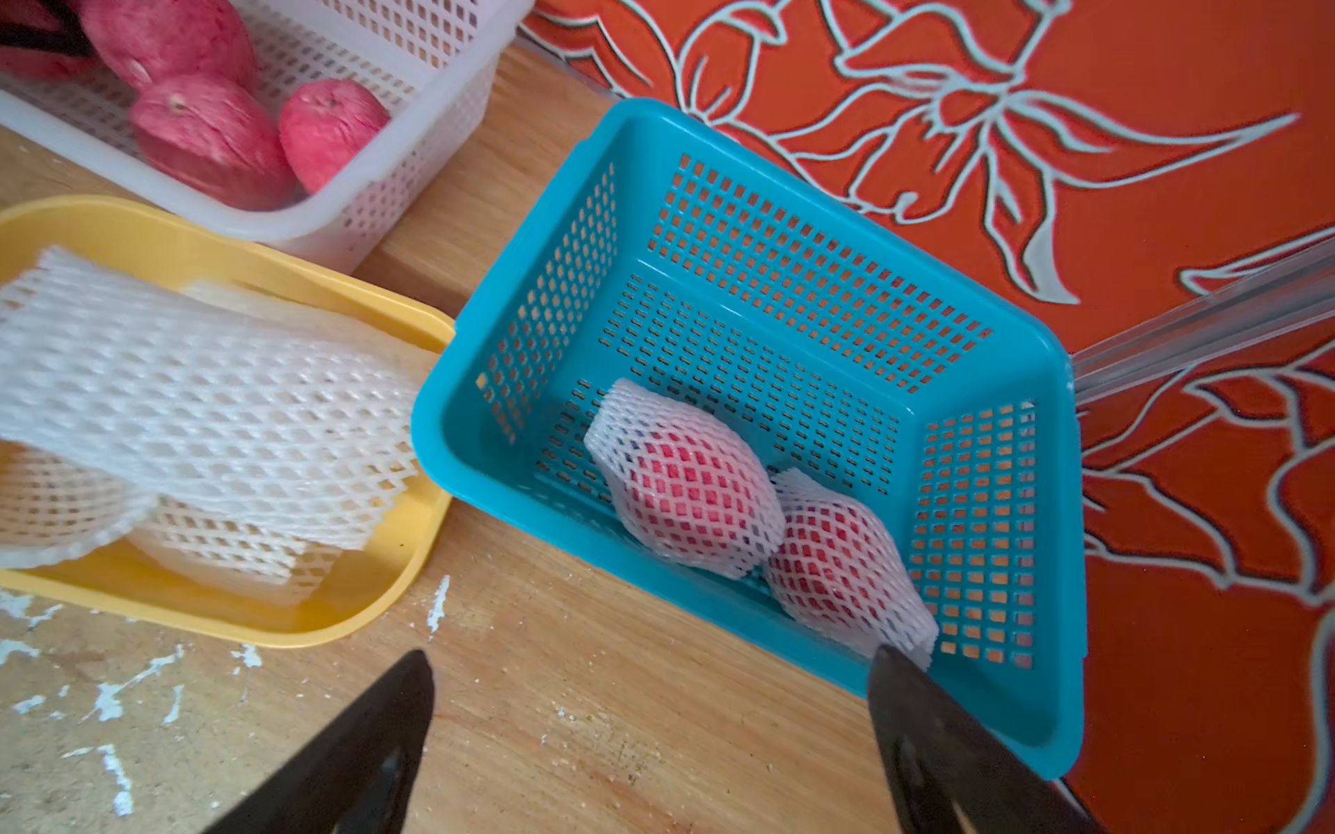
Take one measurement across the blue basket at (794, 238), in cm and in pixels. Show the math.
Physical size ~ 35.5 cm
Edges: (492, 268), (1084, 560)
Size in pixels = sqrt((1084 - 492)**2 + (560 - 268)**2) = 660 px
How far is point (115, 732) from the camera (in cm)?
21.9
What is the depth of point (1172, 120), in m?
0.317
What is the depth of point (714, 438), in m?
0.263
